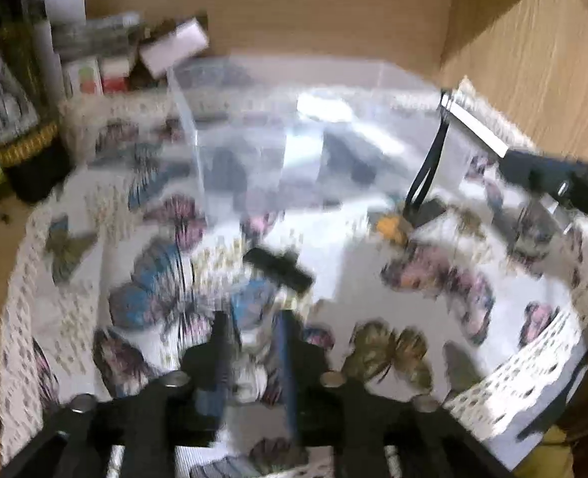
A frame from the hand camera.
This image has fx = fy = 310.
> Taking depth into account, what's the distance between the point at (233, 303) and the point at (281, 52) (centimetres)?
37.1 cm
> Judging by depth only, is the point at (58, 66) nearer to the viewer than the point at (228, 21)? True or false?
True
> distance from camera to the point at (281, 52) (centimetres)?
38.4 cm
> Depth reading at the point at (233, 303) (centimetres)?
16.7 cm
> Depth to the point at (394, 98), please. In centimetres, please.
33.2 cm
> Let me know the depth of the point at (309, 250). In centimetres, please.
19.9 cm
